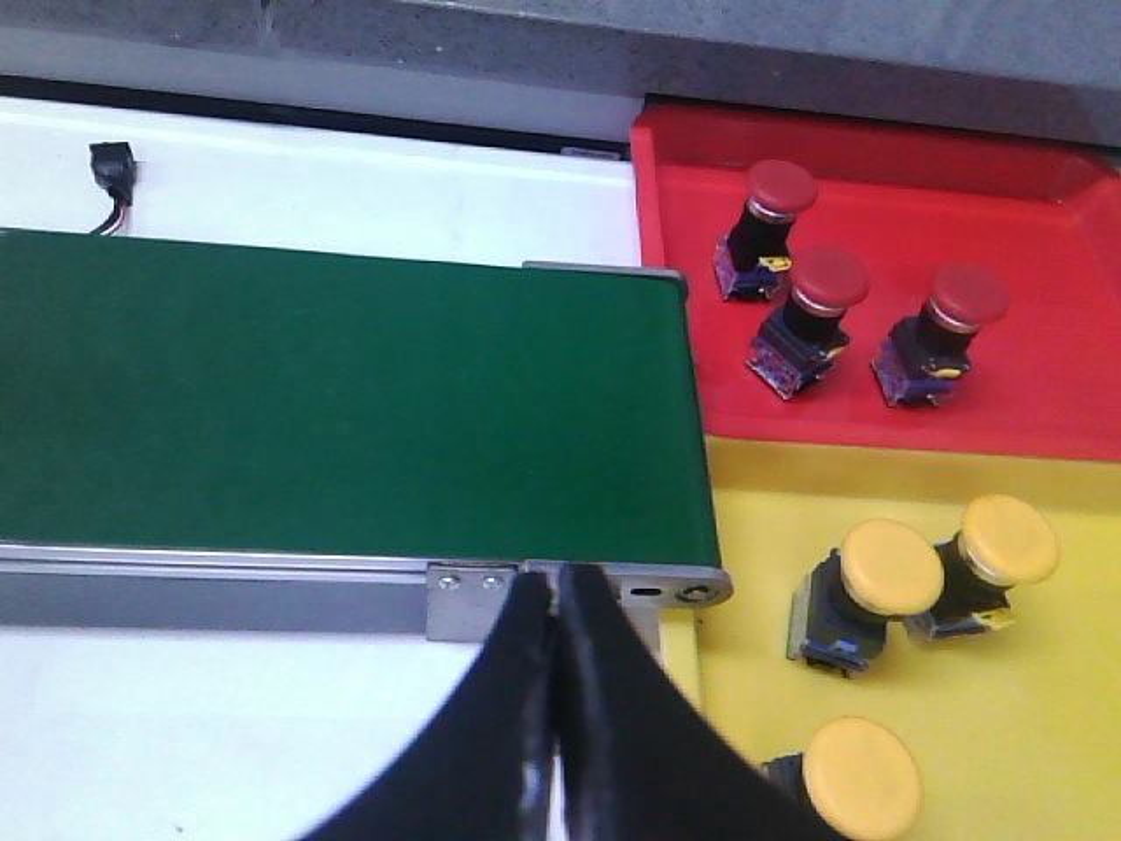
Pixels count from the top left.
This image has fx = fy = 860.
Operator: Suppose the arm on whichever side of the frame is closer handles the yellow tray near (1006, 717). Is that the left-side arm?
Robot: No
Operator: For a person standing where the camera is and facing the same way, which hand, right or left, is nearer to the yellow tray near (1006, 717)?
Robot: Right
